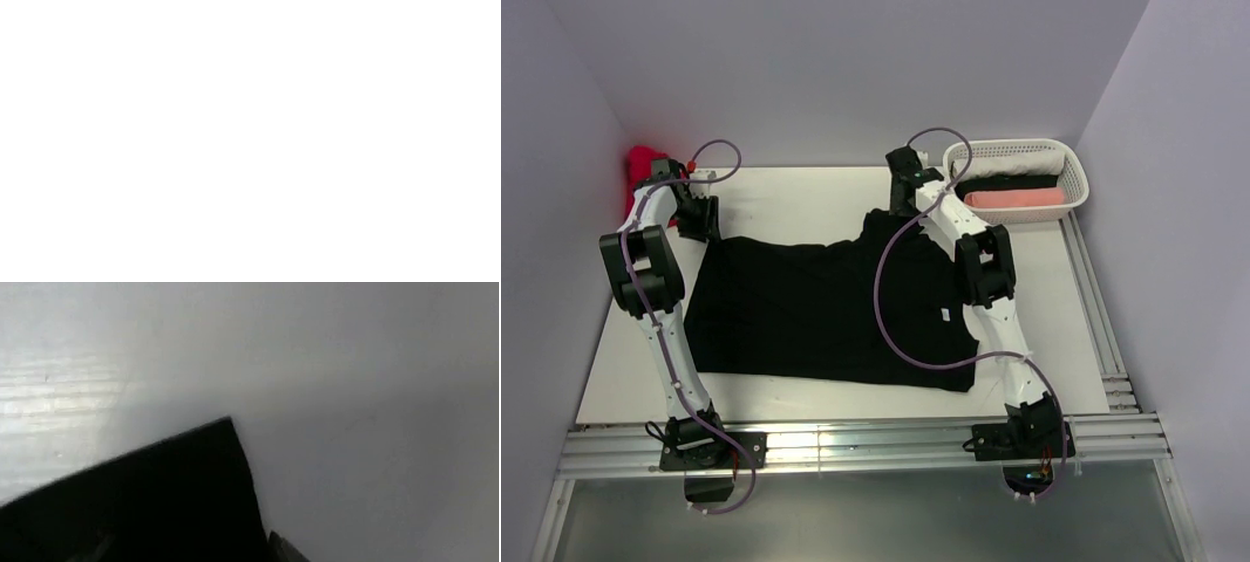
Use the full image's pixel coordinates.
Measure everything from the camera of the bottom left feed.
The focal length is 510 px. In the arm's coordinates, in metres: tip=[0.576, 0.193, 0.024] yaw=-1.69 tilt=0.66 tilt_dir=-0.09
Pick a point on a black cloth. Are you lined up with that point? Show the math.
Black cloth: pixel (175, 487)
Going straight down, the gripper lands at: (191, 546)
Gap right in the image: about -0.005 m
Gap up in the image: about 0.018 m
Image right, in the arm's axes = (cos(yaw), sin(yaw)) = (cos(-1.69), sin(-1.69)) = (-0.119, -0.993)
Image up, in the arm's axes = (-sin(yaw), cos(yaw)) = (0.993, -0.119)
Move = gap right * image right + gap up * image up = -0.005 * (-0.119, -0.993) + 0.018 * (0.993, -0.119) = (0.018, 0.003) m
Goal = tip + move = (0.576, 0.193) + (0.018, 0.003) = (0.594, 0.196) m
Length of the move = sqrt(0.018^2 + 0.003^2) = 0.018 m
Lined up (within 0.02 m)? 0.018 < 0.02, so yes
